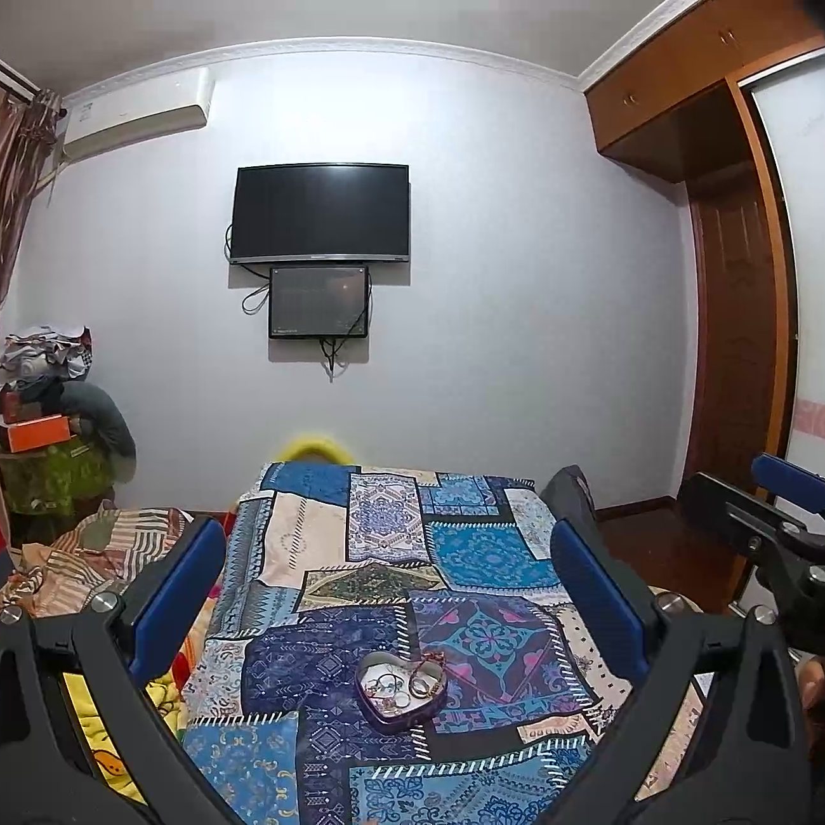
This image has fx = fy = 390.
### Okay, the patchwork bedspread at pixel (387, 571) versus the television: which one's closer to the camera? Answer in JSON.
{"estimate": "patchwork bedspread"}

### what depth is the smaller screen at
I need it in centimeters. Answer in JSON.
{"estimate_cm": 147.2}

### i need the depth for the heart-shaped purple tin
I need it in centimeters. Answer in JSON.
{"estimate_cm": 34.1}

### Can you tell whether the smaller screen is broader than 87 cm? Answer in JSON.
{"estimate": false}

